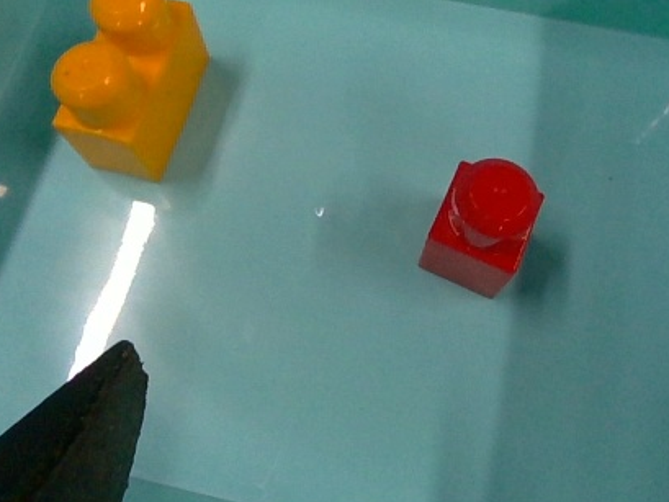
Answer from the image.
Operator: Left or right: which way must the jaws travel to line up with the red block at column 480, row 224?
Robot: right
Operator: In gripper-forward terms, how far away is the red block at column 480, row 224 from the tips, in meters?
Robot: 0.090 m
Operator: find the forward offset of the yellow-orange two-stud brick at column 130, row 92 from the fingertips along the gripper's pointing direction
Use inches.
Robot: 5.1 in
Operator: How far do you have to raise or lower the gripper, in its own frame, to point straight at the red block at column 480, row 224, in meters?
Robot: 0.035 m down
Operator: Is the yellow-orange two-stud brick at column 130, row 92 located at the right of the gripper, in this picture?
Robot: no
